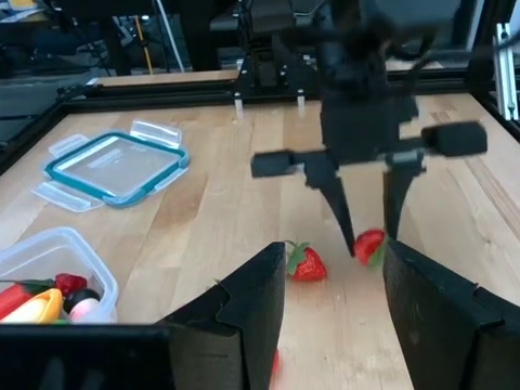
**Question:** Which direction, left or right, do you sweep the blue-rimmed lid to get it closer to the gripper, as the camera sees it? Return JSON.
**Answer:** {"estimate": "right"}

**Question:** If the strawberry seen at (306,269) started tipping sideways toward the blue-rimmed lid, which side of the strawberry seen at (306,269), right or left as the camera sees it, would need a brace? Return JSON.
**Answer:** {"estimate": "left"}

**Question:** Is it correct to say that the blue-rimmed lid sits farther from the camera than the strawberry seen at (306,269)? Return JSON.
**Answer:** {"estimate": "yes"}

